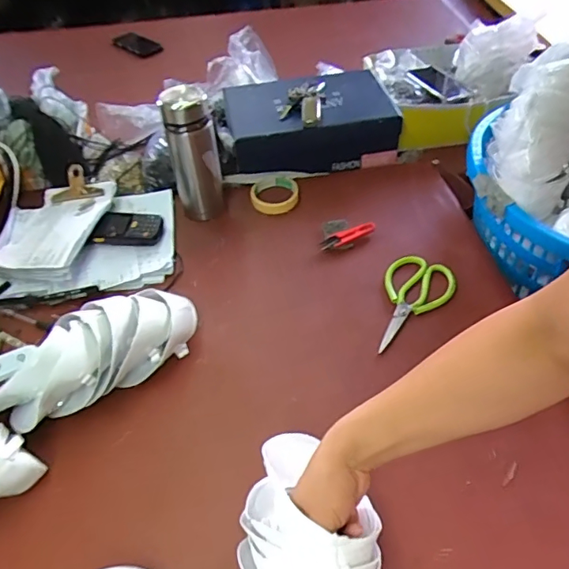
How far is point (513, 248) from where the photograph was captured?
807mm

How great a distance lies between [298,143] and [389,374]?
45.6 cm

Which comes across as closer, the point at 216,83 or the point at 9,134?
the point at 9,134

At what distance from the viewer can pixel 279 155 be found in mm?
952

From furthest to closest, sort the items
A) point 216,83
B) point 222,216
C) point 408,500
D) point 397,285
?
point 216,83 → point 222,216 → point 397,285 → point 408,500

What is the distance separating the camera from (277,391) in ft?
2.314

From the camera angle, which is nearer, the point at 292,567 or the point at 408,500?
the point at 292,567

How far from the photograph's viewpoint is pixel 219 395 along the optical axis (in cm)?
69.8

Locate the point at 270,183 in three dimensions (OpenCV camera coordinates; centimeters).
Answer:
(-2.6, -18.6, 95.7)

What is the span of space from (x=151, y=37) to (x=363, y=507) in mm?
1518

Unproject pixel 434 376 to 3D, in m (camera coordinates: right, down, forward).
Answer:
(0.132, 0.081, 0.457)

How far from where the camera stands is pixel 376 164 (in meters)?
1.003

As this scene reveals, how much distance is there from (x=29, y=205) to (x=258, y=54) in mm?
551

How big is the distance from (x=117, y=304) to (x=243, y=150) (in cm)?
37.8

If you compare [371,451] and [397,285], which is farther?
[397,285]

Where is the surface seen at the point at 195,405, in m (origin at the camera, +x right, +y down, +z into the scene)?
(-0.119, 0.162, 0.691)

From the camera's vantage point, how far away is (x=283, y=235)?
88.5 centimetres

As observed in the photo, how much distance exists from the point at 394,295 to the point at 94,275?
0.474 metres

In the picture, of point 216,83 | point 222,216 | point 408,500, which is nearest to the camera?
point 408,500

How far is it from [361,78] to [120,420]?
775mm

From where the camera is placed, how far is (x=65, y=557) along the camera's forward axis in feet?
1.902

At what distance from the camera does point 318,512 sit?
0.461 meters

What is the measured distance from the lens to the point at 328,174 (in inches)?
39.59
